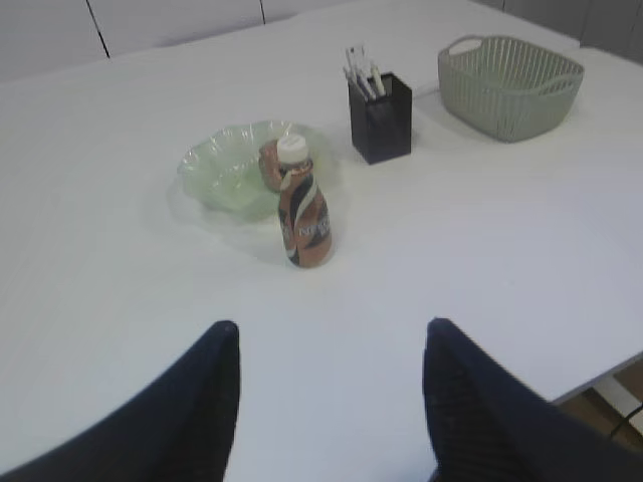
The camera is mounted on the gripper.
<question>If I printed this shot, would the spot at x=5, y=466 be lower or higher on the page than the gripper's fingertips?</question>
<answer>lower</answer>
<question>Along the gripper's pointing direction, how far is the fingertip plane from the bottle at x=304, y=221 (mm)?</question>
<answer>408 millimeters</answer>
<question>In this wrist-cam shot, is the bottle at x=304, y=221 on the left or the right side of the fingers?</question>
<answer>left</answer>
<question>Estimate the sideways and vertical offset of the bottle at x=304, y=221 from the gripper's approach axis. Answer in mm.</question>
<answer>24 millimeters to the left / 119 millimeters down</answer>
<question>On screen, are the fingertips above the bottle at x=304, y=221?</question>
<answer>no</answer>
